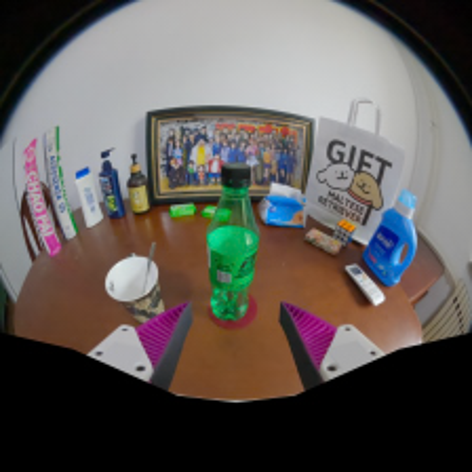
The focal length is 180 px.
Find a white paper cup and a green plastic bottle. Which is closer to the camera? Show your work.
White paper cup: pixel (125, 281), depth ≈ 27.3 cm
Green plastic bottle: pixel (232, 232), depth ≈ 19.4 cm
Comparison: 19.4 < 27.3
Closer to the camera: green plastic bottle
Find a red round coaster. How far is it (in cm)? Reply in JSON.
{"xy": [251, 312], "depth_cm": 31.2}
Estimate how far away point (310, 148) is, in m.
0.615
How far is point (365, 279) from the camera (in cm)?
35.9
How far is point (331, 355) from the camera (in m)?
0.069
